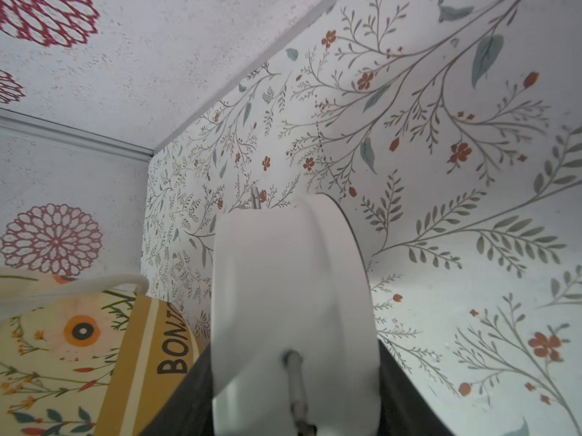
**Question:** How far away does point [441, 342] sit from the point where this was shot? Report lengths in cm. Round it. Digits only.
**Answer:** 17

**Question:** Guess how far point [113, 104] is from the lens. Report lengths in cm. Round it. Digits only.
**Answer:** 52

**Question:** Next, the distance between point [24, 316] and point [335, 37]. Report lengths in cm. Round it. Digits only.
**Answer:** 38

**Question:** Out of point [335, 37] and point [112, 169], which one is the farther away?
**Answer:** point [112, 169]

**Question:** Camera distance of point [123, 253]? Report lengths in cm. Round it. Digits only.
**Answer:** 69

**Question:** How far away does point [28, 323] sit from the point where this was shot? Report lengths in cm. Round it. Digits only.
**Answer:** 22

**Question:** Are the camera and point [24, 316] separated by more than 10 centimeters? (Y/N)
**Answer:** Y

